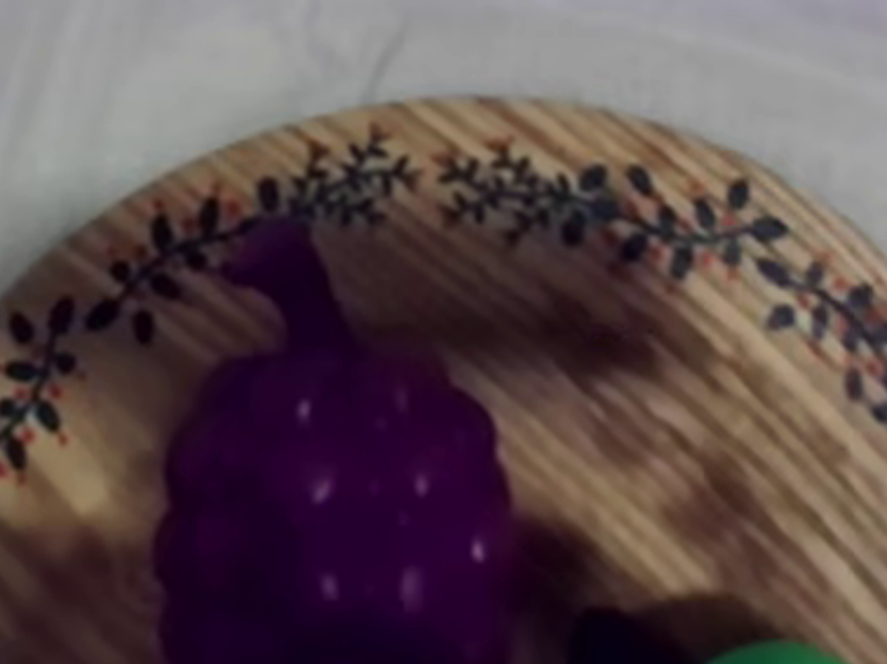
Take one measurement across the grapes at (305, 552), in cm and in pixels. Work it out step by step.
Physical span ≈ 6.1 cm
Edge pixels: (153, 561), (514, 542)
Span in the image = √((514 − 153)² + (561 − 542)²) = 361 px
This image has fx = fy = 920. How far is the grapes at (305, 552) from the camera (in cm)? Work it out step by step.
Distance = focal length × physical span / span in the image = 920 × 6.1 / 361 = 15.5 cm
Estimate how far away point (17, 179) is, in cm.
20.3
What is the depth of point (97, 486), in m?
0.191
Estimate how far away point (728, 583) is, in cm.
18.0
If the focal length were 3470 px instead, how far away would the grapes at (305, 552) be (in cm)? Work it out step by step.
Distance = focal length × physical span / span in the image = 3470 × 6.1 / 361 = 58.6 cm
